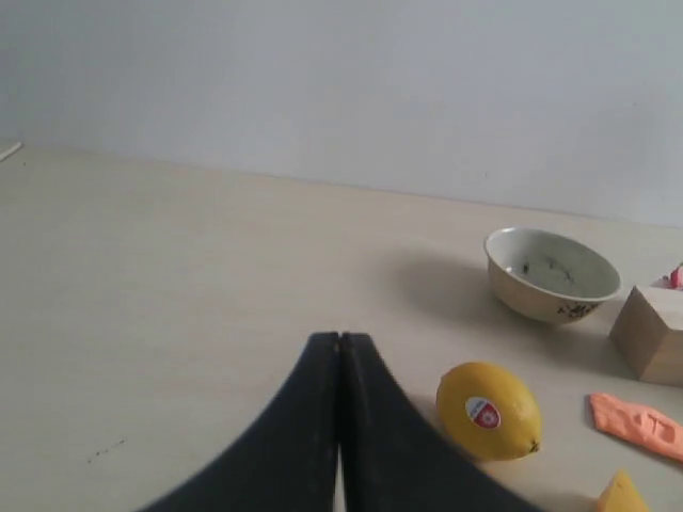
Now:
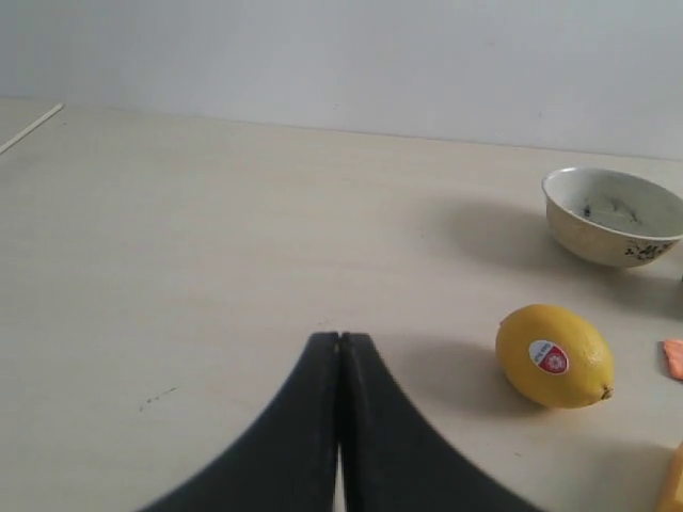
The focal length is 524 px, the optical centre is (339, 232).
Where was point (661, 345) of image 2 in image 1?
[588, 398]
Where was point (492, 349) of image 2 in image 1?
[433, 403]
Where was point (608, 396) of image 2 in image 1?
[537, 449]
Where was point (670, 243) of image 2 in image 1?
[597, 303]
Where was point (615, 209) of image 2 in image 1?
[550, 267]
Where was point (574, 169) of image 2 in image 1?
[514, 229]
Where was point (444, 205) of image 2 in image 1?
[395, 258]
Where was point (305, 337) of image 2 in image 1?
[257, 389]
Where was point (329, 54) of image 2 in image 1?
[291, 110]
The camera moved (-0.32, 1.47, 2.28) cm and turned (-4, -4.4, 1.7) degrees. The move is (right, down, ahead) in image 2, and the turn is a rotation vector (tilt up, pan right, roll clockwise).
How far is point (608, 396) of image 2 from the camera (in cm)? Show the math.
Match in image 1: (537, 449)
Lens distortion: small
Without the rotation = (537, 449) rotated by (4, 4.4, -1.7) degrees = (585, 407)
Disparity in x = 585 − 608 = -23 px
Pixels from centre = 585 − 339 = 246 px
Depth = (focal length × move right − pixels from centre × move ahead) ÷ disparity = (524 × (-0.32) − 246 × 2.28) ÷ (-23) = (-167.68 − 560.88) ÷ (-23) = -728.56 ÷ (-23) = 31.7 cm
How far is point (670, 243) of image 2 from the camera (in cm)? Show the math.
Match in image 1: (597, 303)
Lens distortion: small
Without the rotation = (597, 303) rotated by (4, 4.4, -1.7) degrees = (649, 260)
Disparity in x = 649 − 670 = -21 px
Pixels from centre = 649 − 339 = 310 px
Depth = (focal length × move right − pixels from centre × move ahead) ÷ disparity = (524 × (-0.32) − 310 × 2.28) ÷ (-21) = (-167.68 − 706.8) ÷ (-21) = -874.48 ÷ (-21) = 41.6 cm
